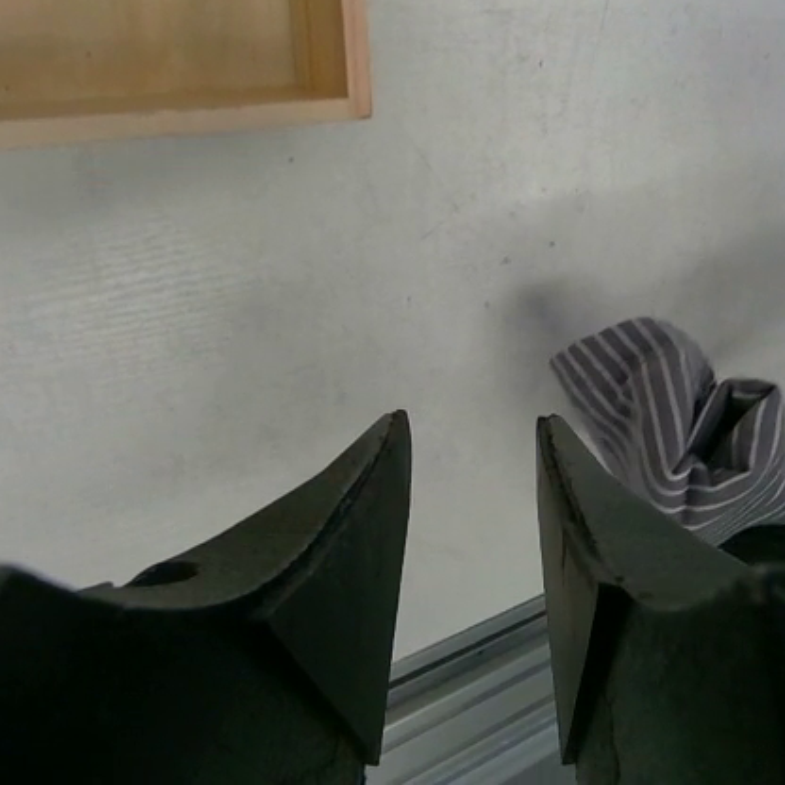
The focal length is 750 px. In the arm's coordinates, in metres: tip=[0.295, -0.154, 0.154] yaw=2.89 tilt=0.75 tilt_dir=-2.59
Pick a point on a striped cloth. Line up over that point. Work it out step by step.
Striped cloth: pixel (691, 440)
Spot straight below the gripper: (273, 265)
Gap right in the picture ~ 0.093 m
Gap up in the picture ~ -0.043 m
Picture right, in the arm's axes = (cos(yaw), sin(yaw)) = (cos(2.89), sin(2.89)) = (-0.969, 0.249)
Picture up, in the arm's axes = (-sin(yaw), cos(yaw)) = (-0.249, -0.969)
Move = gap right * picture right + gap up * picture up = 0.093 * (-0.969, 0.249) + (-0.043) * (-0.249, -0.969) = (-0.079, 0.065) m
Target = tip + move = (0.295, -0.154) + (-0.079, 0.065) = (0.216, -0.089) m
Distance to move = sqrt((-0.079)**2 + 0.065**2) = 0.102 m
Already lined up (within 0.02 m)? 0.102 >= 0.02, so no
